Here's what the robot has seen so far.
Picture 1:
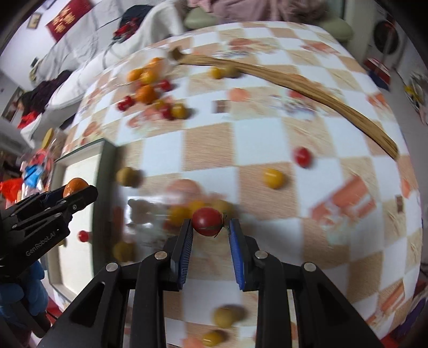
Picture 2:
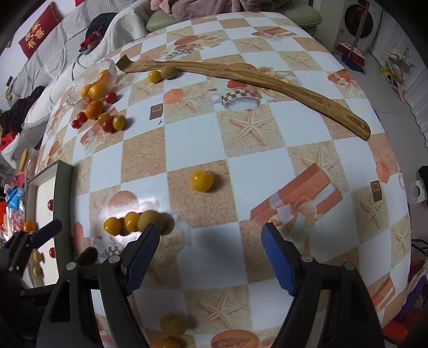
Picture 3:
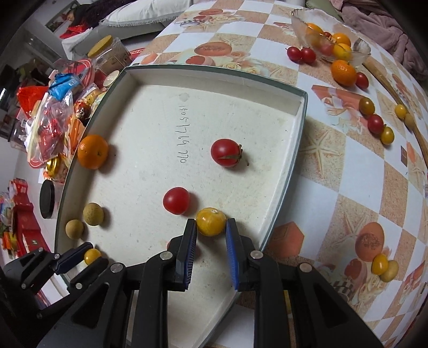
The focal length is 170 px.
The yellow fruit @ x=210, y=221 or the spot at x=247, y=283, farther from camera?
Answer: yellow fruit @ x=210, y=221
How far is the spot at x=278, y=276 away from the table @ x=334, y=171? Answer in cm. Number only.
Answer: 11.5
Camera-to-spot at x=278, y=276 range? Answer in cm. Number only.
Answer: 6.1
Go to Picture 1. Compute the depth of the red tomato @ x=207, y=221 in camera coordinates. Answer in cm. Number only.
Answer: 11.4
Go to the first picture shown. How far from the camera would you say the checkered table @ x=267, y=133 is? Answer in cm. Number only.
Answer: 18.7
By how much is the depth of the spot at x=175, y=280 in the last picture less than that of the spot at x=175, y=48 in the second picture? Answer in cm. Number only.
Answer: 18.1
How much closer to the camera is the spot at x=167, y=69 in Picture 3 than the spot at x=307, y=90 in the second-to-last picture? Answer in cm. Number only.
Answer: 2.2
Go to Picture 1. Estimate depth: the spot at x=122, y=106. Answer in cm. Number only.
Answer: 26.4
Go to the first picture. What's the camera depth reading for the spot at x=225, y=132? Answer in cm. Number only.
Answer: 20.2
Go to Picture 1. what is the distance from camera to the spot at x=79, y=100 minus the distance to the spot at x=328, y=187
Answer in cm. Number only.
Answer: 81.3
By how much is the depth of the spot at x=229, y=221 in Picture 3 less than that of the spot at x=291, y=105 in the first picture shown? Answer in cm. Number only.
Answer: 7.6
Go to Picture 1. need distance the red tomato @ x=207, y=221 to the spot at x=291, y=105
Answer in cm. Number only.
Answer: 19.4
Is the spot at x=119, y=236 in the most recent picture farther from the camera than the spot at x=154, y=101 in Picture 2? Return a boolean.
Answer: false
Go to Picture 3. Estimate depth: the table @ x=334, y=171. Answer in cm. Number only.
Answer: 12.0
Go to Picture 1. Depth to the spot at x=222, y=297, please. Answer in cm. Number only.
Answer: 14.8
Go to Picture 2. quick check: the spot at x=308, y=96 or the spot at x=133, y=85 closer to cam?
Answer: spot at x=308, y=96
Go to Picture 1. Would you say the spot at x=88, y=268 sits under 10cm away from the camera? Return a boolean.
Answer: false
